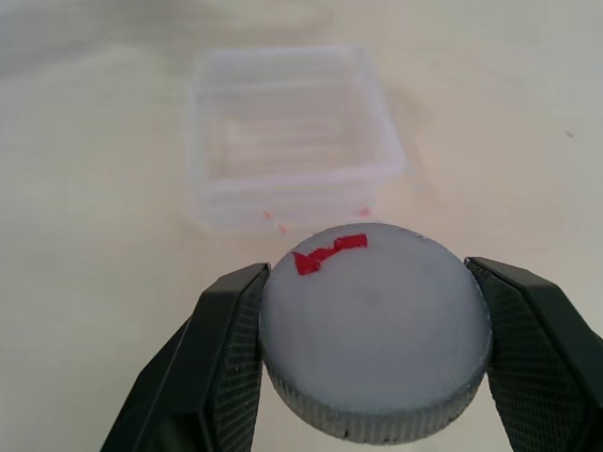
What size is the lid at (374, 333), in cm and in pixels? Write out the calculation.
True size ≈ 4.6 cm
Endpoints: (258, 325), (490, 341)
Size in the image = √((490 − 258)² + (341 − 325)²) = 233 px
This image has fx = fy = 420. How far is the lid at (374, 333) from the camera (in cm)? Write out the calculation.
Distance = focal length × true size ÷ size in the image = 420 × 4.6 ÷ 233 = 8.3 cm
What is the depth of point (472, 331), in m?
0.08
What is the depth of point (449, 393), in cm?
7.4
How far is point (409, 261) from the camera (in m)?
0.09
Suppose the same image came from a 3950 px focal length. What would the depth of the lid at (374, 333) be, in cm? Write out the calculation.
Distance = focal length × true size ÷ size in the image = 3950 × 4.6 ÷ 233 = 78.0 cm
